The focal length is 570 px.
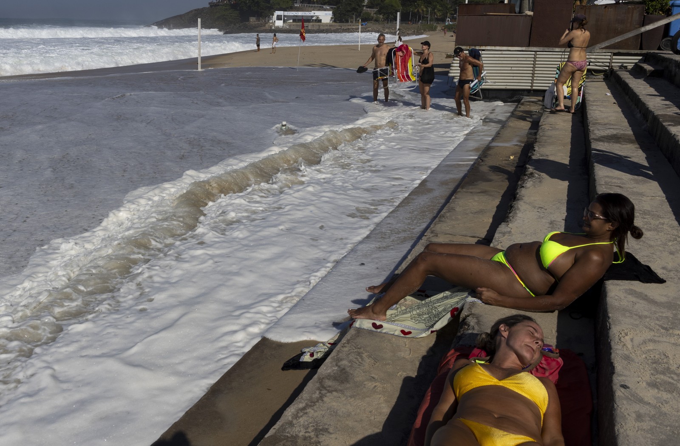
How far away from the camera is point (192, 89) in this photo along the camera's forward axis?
642 inches

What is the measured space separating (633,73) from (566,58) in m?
1.94

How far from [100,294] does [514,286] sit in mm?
3162

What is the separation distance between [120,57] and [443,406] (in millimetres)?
33742

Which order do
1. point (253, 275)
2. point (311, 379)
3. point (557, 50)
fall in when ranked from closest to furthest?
point (311, 379), point (253, 275), point (557, 50)

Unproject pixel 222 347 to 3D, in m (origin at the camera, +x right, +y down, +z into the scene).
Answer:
(-0.77, 0.82, 3.75)

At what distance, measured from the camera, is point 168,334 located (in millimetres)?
3902

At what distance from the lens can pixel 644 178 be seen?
519 centimetres

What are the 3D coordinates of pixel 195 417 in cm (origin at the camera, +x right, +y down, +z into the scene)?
(-76, 103, 302)

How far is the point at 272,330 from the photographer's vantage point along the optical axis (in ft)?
12.6

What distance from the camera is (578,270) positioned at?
3.03 metres

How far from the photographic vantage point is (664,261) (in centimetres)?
353

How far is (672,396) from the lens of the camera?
229cm

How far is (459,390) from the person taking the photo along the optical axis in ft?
7.79

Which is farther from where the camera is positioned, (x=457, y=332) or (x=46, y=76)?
(x=46, y=76)

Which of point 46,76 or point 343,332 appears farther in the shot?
point 46,76

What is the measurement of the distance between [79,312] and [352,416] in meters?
2.55

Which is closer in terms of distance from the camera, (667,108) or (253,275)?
(253,275)

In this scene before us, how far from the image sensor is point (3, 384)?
3.41m

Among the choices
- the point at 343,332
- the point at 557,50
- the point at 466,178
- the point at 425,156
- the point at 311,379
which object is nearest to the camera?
the point at 311,379

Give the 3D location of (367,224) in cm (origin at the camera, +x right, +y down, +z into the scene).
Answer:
(29, 2, 602)

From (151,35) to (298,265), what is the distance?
75068 millimetres

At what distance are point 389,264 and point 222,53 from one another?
4294 cm
